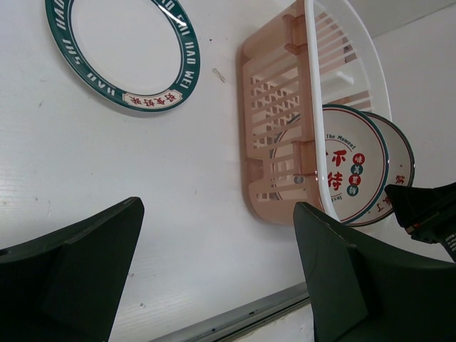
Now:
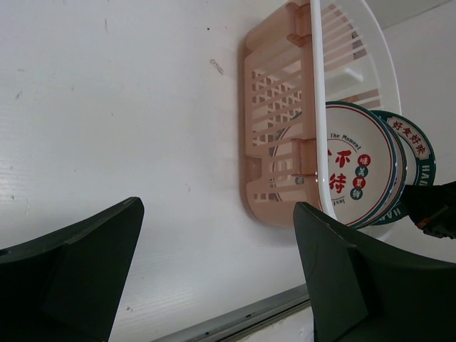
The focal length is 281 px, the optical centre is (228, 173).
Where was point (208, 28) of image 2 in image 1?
[210, 39]
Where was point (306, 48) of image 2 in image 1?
[303, 56]
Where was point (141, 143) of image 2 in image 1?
[150, 148]
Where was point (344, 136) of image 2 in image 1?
[339, 136]
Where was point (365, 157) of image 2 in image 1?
[360, 156]
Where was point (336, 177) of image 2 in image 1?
[333, 175]
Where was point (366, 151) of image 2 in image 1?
[360, 150]
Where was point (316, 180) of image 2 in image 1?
[316, 179]
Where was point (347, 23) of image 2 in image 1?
[337, 30]
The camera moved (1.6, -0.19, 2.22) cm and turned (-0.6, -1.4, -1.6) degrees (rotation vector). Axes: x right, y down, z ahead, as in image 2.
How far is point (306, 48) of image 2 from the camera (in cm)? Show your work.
In image 1: (303, 56)
Lens distortion: small
Corrected for the turn = (303, 56) rotated by (0.6, 1.4, 1.6) degrees = (314, 54)
Shift in x = 314 - 306 = 8 px, too small to triangulate
Depth by eye ≈ 35.1 cm
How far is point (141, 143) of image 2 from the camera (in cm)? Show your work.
In image 1: (150, 148)
Lens distortion: small
Corrected for the turn = (150, 148) rotated by (0.6, 1.4, 1.6) degrees = (158, 143)
Shift in x = 158 - 141 = 17 px
Pixels from centre = 158 - 228 = -70 px
Depth = (focal length * move right - pixels from centre * move ahead) / shift = (281 * 1.6 - (-70) * 2.22) / 17 = (449.6 - (-155.4)) / 17 = 605 / 17 = 35.6 cm
